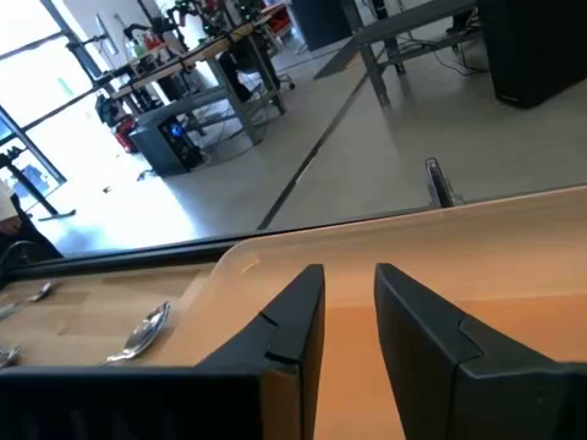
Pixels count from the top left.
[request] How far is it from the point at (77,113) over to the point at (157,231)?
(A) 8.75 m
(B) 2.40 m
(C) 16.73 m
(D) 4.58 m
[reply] B
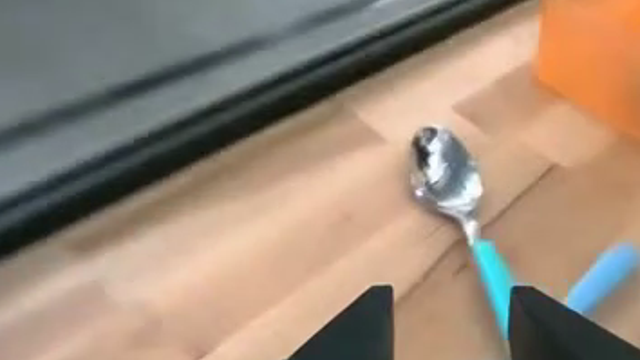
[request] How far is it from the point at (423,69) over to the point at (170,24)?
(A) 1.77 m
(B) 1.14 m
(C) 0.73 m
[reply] A
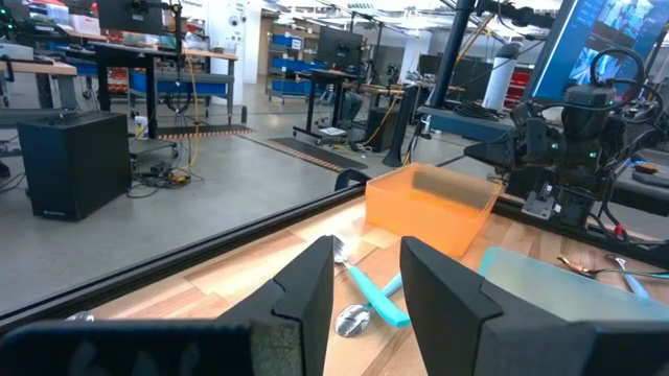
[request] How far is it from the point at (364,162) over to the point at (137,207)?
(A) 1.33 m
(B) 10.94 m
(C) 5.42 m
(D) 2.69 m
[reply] D
